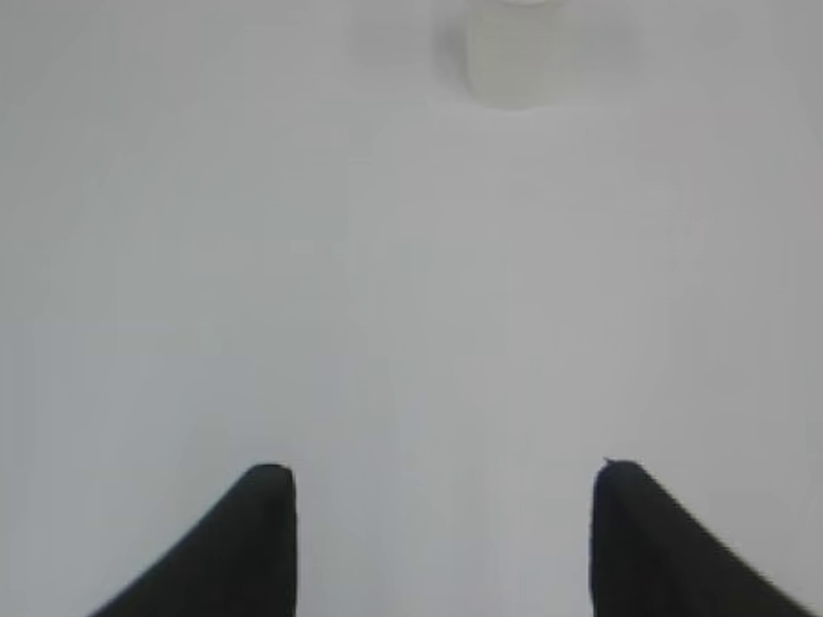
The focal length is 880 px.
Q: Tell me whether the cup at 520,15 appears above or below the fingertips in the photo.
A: Above.
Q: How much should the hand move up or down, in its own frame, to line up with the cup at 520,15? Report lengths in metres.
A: Up by 0.044 m.
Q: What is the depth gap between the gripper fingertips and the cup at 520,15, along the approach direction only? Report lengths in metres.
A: 0.398 m.
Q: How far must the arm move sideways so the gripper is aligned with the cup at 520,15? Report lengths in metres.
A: Right by 0.045 m.
